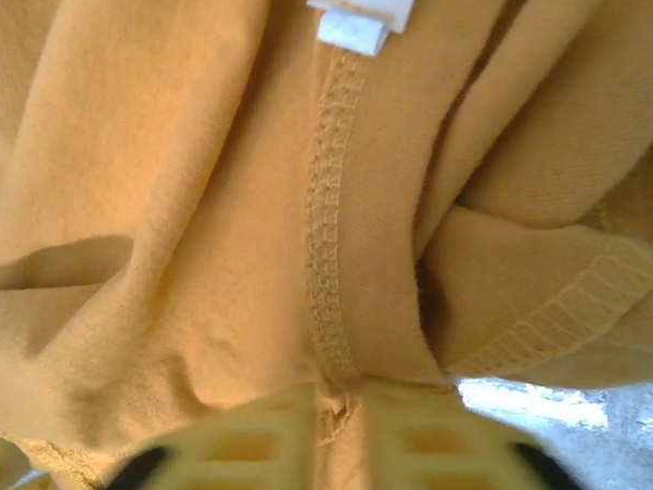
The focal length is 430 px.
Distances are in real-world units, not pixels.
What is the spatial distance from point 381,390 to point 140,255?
0.064 metres

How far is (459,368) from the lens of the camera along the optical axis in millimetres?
86

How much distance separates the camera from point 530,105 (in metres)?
0.073

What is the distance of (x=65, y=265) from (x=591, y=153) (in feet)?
0.457

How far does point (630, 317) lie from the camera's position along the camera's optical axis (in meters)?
0.075

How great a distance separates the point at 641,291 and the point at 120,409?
132mm

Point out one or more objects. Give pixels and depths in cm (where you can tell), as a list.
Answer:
- white neck label (360,7): 6.7 cm
- t-shirt (150,196)

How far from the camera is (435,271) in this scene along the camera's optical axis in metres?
0.085

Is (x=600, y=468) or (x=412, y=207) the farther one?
(x=600, y=468)

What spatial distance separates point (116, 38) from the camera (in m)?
0.097

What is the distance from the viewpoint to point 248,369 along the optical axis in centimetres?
10.7

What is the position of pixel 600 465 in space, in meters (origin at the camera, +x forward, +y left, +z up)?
(0.115, -0.076, -0.061)

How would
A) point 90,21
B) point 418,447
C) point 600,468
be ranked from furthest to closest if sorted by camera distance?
point 600,468
point 90,21
point 418,447

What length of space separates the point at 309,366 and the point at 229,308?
0.025 meters

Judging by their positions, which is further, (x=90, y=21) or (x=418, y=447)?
(x=90, y=21)

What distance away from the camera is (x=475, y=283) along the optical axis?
0.081 metres

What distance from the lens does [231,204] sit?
3.88 inches

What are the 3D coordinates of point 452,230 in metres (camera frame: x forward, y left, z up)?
(0.082, -0.024, 0.003)
